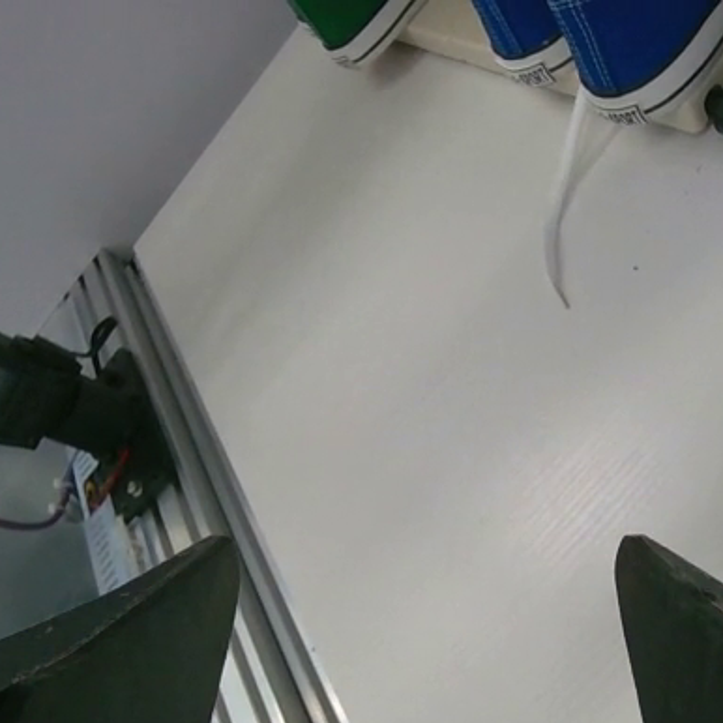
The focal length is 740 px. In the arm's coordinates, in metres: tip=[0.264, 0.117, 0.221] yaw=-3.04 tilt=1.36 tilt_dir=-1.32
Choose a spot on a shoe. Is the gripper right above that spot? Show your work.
Shoe: pixel (529, 45)
Where the gripper would land: (712, 682)
Gap right in the image ≈ -0.032 m
Gap up in the image ≈ 0.353 m
Image right, in the arm's axes = (cos(yaw), sin(yaw)) = (cos(-3.04), sin(-3.04)) = (-0.995, -0.101)
Image up, in the arm's axes = (-sin(yaw), cos(yaw)) = (0.101, -0.995)
Move = gap right × image right + gap up × image up = -0.032 × (-0.995, -0.101) + 0.353 × (0.101, -0.995) = (0.067, -0.348) m
New position = tip + move = (0.264, 0.117) + (0.067, -0.348) = (0.331, -0.231) m
Distance to move = √(0.067² + (-0.348)²) = 0.354 m
Lined up (within 0.02 m)? 0.354 ≥ 0.02, so no
